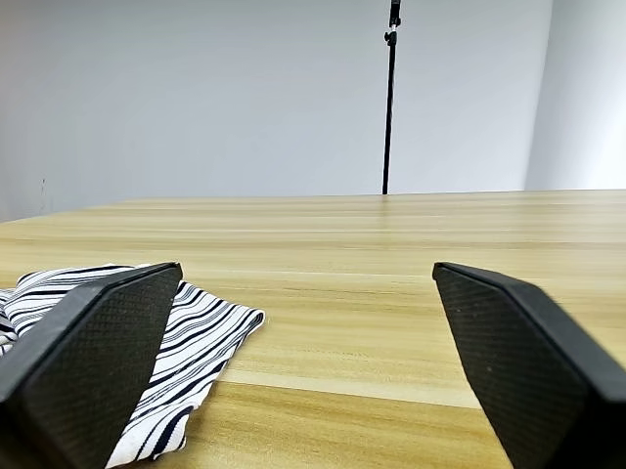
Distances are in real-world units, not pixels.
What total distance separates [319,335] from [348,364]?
3.5 cm

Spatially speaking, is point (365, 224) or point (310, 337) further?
point (365, 224)

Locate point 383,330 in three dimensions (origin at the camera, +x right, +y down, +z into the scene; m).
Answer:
(0.053, 0.057, 0.217)

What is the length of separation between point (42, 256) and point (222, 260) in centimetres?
26.3

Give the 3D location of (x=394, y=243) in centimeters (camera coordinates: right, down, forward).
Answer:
(11.2, -1.1, 39.7)

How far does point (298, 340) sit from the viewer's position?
208mm

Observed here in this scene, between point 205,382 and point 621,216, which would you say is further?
point 621,216

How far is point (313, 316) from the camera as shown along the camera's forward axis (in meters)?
0.237

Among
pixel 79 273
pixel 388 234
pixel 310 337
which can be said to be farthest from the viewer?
pixel 388 234

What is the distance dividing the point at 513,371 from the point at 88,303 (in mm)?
91

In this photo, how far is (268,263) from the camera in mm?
350

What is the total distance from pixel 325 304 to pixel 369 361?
0.249ft

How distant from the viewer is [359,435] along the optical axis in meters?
0.140

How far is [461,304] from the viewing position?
0.084 metres

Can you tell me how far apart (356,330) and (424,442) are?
0.290ft

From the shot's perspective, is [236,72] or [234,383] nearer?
[234,383]

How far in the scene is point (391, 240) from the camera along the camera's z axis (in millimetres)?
412

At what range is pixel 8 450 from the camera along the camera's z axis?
45 millimetres

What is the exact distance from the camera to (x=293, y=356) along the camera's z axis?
0.632 feet

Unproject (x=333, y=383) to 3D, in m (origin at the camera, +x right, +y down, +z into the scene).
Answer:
(0.012, 0.075, 0.169)

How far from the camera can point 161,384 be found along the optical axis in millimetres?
170

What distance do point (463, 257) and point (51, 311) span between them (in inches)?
14.22

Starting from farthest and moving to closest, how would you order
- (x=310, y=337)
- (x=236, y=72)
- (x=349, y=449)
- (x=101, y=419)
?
(x=236, y=72) → (x=310, y=337) → (x=349, y=449) → (x=101, y=419)
